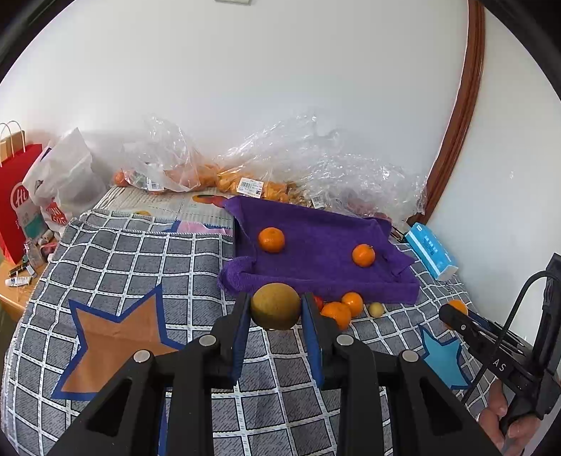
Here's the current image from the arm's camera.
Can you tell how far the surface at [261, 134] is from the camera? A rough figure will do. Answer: About 447 millimeters.
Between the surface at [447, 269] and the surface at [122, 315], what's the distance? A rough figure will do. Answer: About 607 millimeters.
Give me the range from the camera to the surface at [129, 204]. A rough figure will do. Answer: About 341 millimeters.
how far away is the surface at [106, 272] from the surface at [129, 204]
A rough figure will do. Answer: About 173 millimeters.
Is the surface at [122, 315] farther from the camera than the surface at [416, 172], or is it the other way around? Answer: The surface at [416, 172].
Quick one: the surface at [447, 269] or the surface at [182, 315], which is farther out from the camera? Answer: The surface at [447, 269].
